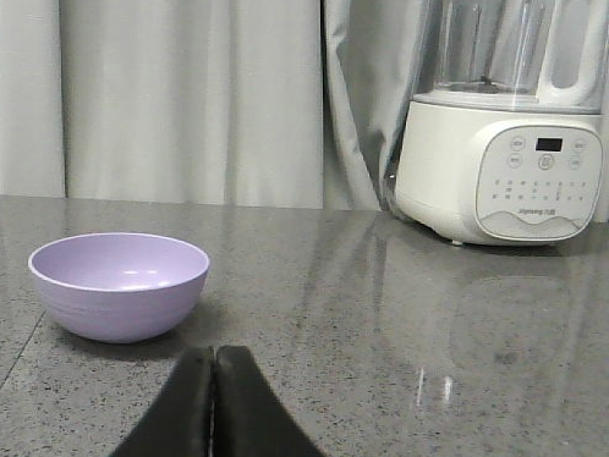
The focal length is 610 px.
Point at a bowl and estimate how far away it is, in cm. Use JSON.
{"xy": [162, 274], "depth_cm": 50.9}
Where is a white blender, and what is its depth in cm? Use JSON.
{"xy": [501, 158], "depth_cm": 68.1}
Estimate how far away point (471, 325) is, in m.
0.521
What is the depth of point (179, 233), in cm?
74.6
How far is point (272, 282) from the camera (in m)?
0.594
